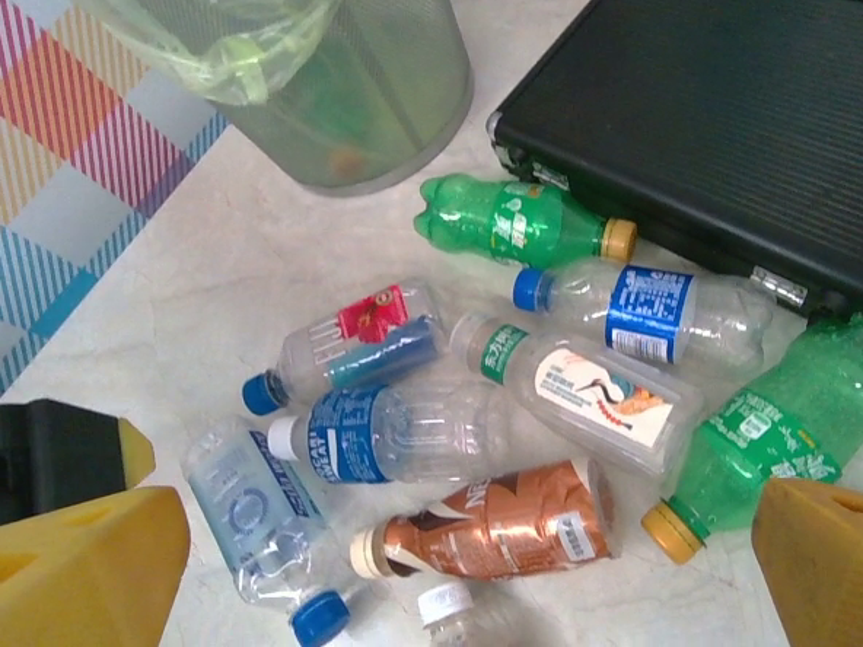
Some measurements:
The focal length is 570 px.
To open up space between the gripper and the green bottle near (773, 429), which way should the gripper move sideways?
left
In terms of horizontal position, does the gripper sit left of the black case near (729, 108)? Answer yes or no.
yes
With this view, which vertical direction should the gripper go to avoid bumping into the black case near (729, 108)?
down
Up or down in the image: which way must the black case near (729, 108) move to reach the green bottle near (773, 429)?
down
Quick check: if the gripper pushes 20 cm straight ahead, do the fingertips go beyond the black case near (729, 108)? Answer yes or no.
no
